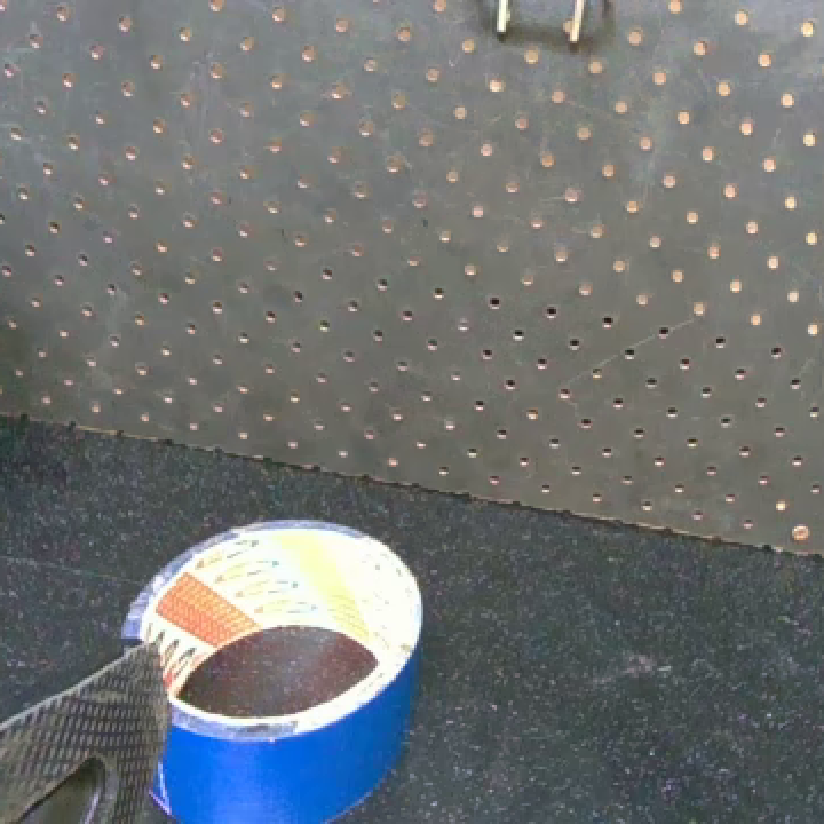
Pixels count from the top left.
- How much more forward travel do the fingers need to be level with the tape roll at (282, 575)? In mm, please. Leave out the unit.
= 138
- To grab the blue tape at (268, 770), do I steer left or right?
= left
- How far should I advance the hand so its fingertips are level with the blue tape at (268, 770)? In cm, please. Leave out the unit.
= 5.8
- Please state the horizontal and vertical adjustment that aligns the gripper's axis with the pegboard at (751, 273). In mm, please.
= 95 right, 22 down
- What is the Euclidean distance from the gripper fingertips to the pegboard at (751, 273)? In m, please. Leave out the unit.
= 0.257
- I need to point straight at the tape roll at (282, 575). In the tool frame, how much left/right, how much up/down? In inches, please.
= 3.5 left, 4.2 down
